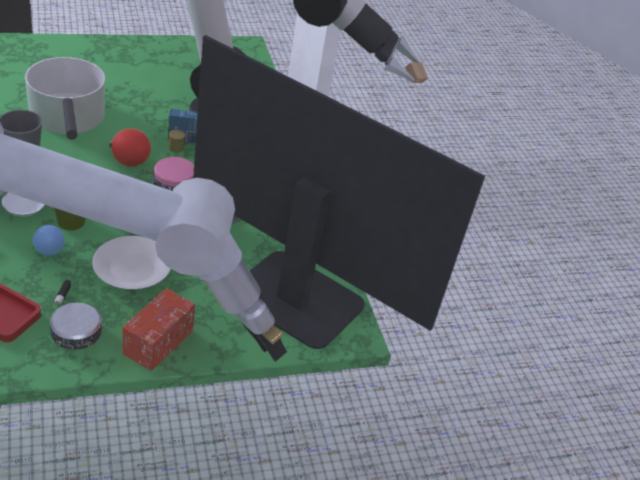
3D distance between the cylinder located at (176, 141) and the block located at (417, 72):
1.8 feet
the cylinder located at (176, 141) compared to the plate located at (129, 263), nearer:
The plate
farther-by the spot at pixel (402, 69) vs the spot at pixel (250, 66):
1.1 feet
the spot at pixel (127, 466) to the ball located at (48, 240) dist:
3.1 feet
